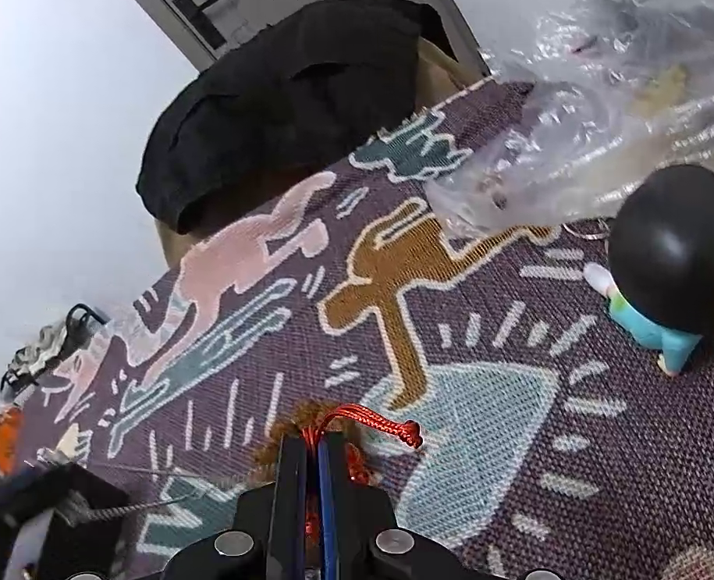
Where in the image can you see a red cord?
(372, 417)

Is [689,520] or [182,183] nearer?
[689,520]

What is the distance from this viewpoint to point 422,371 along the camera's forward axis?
0.271m

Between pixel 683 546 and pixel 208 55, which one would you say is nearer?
pixel 683 546

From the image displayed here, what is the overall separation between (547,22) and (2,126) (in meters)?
1.878

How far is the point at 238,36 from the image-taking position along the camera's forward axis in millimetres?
1459

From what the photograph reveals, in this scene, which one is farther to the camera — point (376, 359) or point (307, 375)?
point (307, 375)

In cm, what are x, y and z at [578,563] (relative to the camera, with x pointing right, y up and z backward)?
(9.0, -10.3, -15.2)

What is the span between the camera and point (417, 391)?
264 millimetres

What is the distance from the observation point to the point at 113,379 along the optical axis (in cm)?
50.2

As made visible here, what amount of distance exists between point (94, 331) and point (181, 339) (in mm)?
1711

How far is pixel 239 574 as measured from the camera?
6.9 centimetres

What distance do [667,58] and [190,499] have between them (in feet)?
1.374

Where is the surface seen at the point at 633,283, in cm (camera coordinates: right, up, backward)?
(10.4, 0.4, -16.0)

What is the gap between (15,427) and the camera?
2.043 meters

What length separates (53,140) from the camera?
1.481 m

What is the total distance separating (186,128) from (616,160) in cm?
62.5

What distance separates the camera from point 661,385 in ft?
0.602
